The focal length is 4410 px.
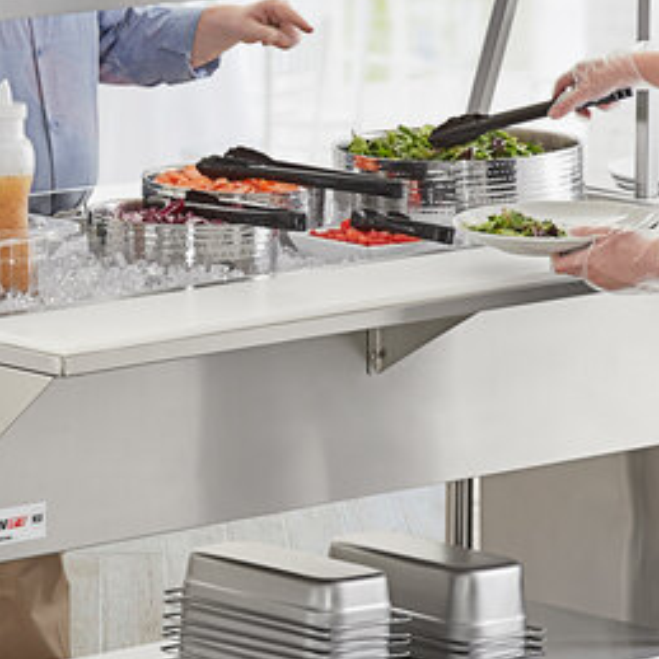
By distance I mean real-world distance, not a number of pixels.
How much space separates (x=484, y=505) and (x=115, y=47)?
0.93 m

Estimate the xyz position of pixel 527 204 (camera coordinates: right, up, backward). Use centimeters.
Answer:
(26, 16, -575)

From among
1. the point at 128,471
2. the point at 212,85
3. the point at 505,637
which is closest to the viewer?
the point at 128,471

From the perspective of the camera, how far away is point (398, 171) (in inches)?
228

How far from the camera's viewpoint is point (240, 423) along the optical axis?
5099 mm

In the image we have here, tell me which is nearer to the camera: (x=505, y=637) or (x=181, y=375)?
(x=181, y=375)

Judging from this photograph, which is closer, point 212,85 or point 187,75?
point 187,75

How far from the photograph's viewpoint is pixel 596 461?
6501 millimetres

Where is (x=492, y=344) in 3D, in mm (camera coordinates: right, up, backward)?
(203, -19, -5491)

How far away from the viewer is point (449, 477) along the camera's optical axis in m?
5.43

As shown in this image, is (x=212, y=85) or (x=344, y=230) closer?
(x=344, y=230)

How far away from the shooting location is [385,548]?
6280mm

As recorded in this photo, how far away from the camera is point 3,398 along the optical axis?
15.4 feet

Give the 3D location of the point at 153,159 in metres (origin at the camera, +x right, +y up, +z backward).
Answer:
(-0.57, 0.56, -14.38)

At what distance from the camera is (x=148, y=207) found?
18.3 feet

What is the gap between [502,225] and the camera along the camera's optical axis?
5.35 m

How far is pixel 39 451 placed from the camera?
189 inches

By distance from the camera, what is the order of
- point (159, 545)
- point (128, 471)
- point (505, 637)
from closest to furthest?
point (128, 471), point (505, 637), point (159, 545)

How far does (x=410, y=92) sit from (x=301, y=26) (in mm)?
10815

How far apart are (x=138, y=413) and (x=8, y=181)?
12.8 inches

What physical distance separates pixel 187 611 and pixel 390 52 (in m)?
10.9

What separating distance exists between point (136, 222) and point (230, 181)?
1.17ft

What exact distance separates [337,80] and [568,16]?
1525 mm
